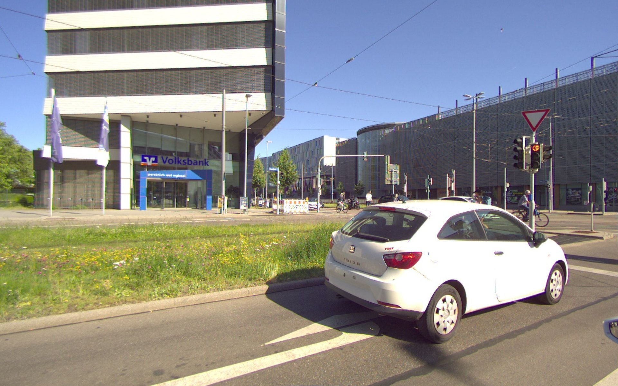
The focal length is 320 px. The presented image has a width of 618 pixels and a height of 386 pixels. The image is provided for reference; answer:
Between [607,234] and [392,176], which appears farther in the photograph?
[392,176]

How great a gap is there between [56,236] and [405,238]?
31.9 ft

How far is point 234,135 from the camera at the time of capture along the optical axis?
35.7m

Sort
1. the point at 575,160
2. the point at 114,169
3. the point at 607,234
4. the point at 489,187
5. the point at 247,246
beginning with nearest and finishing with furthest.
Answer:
the point at 247,246 → the point at 607,234 → the point at 114,169 → the point at 575,160 → the point at 489,187

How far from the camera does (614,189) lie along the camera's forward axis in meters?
51.9

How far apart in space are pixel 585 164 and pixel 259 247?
68405 mm

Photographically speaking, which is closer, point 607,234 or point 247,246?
point 247,246

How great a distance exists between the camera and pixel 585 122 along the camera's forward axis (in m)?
54.8

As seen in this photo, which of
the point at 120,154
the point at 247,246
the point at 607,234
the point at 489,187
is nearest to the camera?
the point at 247,246

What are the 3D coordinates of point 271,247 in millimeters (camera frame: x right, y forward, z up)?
(-950, 7638, -1201)

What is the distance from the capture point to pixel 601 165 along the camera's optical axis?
52.9 m

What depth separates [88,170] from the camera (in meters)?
31.0

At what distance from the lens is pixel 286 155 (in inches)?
1516

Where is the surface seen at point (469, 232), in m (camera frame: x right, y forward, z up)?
(1.83, 3.66, -0.41)

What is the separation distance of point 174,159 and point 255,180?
1531 centimetres

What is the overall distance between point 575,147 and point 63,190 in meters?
75.8

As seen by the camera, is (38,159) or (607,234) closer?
(607,234)

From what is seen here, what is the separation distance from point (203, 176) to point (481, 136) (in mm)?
64496

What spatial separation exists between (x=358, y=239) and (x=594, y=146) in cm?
7008

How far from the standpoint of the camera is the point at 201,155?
33737 millimetres

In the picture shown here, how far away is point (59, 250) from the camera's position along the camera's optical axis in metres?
6.63

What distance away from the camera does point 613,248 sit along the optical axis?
8848mm

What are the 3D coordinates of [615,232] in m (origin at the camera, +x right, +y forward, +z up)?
(12.13, 12.66, -1.42)
